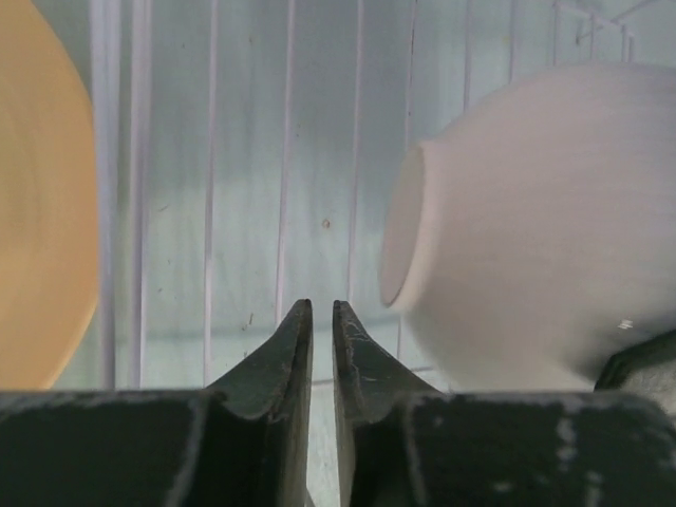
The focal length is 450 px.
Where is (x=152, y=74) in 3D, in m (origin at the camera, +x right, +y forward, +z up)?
(-0.072, 0.174, 0.070)

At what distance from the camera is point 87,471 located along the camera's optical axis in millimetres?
30

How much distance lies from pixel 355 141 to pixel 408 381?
6.01 inches

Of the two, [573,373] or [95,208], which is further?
[95,208]

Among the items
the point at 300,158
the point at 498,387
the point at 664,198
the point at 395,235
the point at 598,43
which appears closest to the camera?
the point at 664,198

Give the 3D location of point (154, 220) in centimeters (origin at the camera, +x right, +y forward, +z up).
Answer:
(-7.3, 17.9, 1.3)

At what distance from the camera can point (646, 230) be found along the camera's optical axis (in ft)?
0.309

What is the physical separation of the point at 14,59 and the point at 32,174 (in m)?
0.036

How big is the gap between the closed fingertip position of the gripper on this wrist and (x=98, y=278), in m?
0.076

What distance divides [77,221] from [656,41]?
1.225 ft

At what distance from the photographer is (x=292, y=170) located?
0.669 feet

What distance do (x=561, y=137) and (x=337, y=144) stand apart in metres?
0.121

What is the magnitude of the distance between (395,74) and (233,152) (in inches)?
3.60

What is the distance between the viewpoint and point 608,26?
0.962ft

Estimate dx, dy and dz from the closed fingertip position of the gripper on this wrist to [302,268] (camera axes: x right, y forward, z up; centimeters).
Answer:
(-1.1, 6.1, 1.1)

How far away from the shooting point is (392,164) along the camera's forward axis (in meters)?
0.227

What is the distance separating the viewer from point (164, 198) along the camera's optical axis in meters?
0.180

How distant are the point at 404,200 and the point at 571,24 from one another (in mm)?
224

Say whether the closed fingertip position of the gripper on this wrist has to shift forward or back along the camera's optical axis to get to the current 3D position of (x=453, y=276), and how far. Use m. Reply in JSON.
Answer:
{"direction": "back", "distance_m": 0.035}

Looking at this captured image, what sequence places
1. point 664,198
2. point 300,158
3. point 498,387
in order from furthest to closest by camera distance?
point 300,158, point 498,387, point 664,198

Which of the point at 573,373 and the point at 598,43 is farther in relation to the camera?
the point at 598,43

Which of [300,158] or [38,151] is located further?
[300,158]

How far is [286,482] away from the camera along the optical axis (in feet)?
0.199

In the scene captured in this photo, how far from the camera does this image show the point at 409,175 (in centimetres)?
13.3

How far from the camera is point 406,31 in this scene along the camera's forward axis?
0.738 feet

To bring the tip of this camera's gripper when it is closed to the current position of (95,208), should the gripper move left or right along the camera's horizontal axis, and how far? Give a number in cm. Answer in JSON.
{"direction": "left", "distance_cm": 7.7}

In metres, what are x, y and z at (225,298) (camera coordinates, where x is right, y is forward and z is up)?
(-0.049, 0.195, -0.019)
